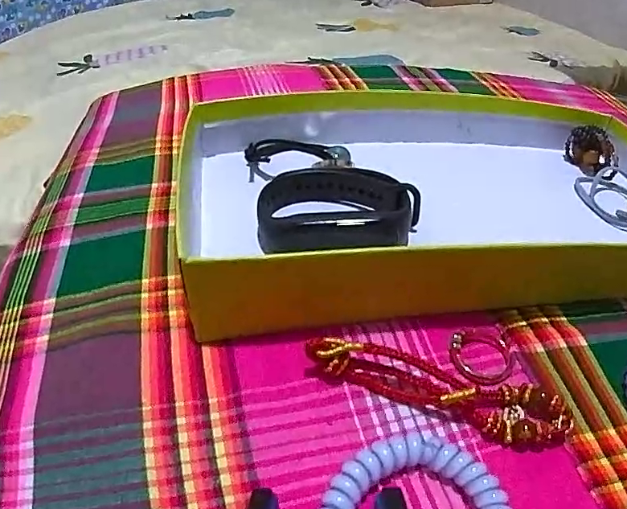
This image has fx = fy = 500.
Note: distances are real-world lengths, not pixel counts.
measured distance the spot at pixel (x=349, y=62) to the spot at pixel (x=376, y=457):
26.9 inches
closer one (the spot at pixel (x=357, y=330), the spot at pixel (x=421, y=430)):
the spot at pixel (x=421, y=430)
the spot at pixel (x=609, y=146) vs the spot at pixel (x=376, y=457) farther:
the spot at pixel (x=609, y=146)
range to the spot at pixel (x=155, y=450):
5.1 inches
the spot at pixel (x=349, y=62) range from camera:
27.9 inches
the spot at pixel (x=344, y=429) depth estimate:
5.4 inches
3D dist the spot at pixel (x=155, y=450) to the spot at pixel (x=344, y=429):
2.2 inches
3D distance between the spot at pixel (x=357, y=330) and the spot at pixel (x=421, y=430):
1.7 inches
